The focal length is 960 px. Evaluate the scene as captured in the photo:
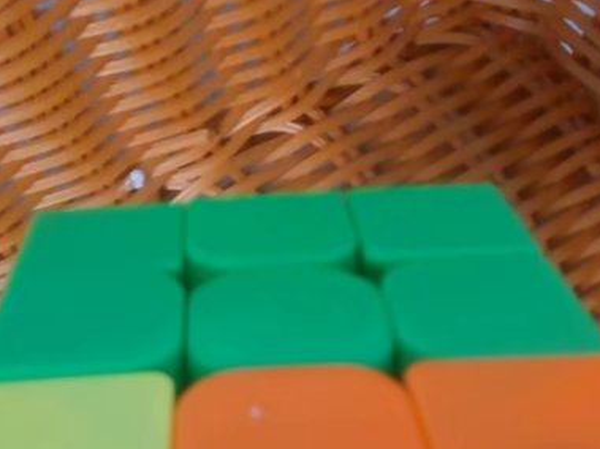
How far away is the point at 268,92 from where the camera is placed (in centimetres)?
22.6

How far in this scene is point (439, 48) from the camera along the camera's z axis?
0.240 metres

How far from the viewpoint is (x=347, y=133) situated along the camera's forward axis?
0.234 m

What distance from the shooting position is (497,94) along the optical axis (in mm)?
237

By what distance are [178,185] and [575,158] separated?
0.093 m

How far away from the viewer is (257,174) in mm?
229

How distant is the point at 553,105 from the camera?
0.774ft

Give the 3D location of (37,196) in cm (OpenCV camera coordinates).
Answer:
(-5.9, -0.6, 21.3)

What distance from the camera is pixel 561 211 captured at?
229 mm

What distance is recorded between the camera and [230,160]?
228 mm

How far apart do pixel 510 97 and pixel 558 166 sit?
20 millimetres

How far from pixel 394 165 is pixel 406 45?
30 millimetres

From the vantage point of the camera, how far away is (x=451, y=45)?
0.240 m

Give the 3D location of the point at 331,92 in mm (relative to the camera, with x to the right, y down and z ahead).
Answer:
(8, -32, 235)

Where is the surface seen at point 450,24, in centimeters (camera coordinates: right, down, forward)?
(3.7, -4.9, 23.8)
